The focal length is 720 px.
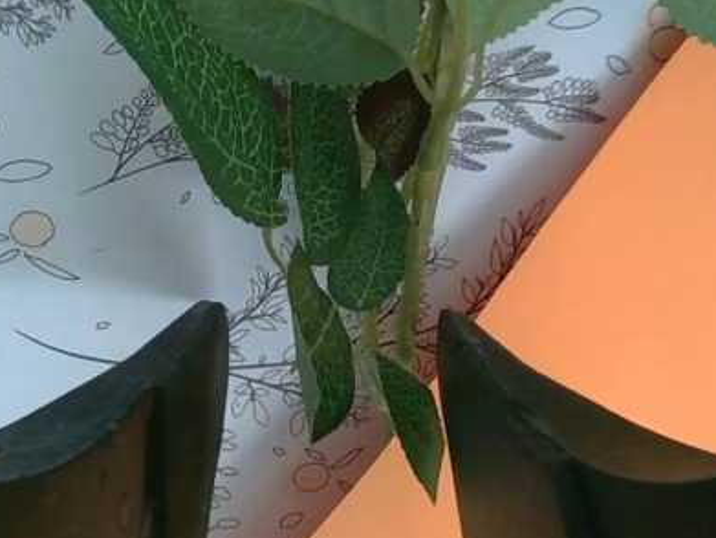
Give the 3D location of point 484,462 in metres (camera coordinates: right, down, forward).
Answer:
(0.017, 0.027, 0.102)

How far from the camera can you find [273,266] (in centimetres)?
15.7

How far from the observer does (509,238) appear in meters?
0.167

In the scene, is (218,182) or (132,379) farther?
(218,182)

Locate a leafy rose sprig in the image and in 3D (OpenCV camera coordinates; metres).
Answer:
[414,156], at (0.010, -0.021, 0.133)

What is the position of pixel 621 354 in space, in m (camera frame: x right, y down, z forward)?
(0.067, 0.021, 0.186)

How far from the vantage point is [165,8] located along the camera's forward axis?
10.4cm

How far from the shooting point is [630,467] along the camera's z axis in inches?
2.64

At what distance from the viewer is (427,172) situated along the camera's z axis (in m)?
0.132

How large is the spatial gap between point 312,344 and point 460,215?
0.159 ft

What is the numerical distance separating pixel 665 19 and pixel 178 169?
0.108 m

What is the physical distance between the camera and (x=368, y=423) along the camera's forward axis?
7.04 inches

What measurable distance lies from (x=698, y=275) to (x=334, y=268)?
98 millimetres

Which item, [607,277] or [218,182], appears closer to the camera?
[218,182]

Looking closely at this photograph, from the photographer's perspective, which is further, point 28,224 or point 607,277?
point 607,277

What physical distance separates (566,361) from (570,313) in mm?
13

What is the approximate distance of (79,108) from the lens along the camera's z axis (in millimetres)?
135

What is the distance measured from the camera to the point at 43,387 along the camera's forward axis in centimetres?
15.6
